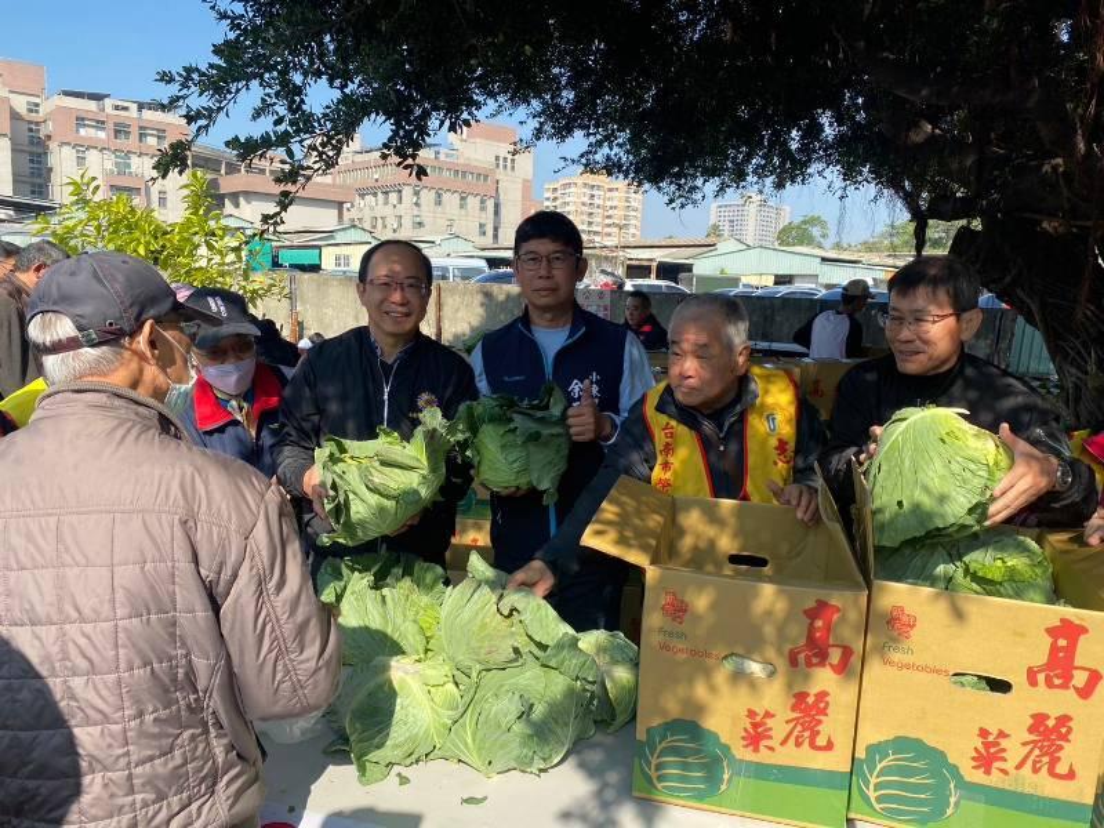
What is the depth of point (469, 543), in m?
4.234
